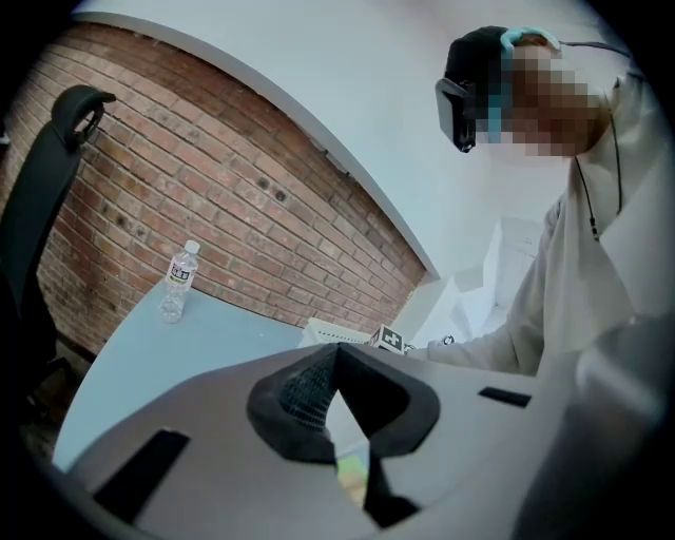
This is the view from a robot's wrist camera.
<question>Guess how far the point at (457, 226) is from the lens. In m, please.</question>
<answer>Approx. 0.913 m</answer>
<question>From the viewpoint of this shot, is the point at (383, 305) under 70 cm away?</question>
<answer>No</answer>
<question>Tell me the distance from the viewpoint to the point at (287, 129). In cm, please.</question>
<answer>Approx. 44.2 cm</answer>
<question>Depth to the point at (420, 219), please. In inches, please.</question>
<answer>Approx. 27.5 in</answer>
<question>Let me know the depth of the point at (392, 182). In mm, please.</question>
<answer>Approx. 555 mm</answer>
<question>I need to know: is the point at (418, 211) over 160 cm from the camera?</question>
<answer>No</answer>
